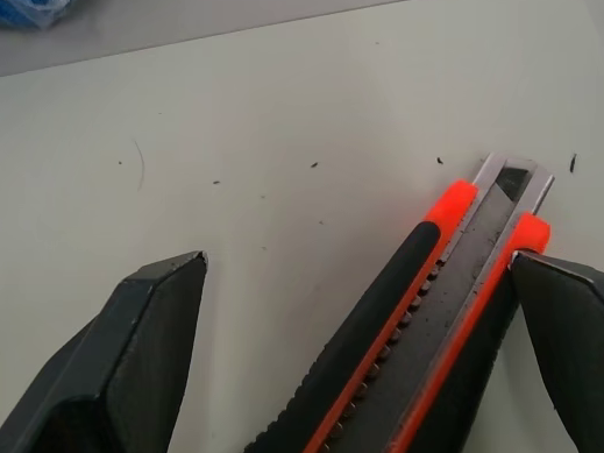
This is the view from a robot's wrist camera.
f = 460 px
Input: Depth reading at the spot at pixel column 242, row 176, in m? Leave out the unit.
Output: 0.130
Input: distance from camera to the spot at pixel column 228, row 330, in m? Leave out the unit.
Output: 0.105
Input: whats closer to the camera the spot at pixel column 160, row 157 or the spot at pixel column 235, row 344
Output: spot at pixel column 235, row 344
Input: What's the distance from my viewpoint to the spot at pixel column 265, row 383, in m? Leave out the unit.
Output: 0.098
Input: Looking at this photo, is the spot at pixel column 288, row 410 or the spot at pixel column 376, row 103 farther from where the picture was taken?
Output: spot at pixel column 376, row 103
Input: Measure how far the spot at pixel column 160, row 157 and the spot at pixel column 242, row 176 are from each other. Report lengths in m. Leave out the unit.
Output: 0.027
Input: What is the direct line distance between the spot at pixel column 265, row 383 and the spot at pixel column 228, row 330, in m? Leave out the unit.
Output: 0.015
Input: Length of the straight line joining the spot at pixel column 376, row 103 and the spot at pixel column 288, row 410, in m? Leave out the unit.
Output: 0.093
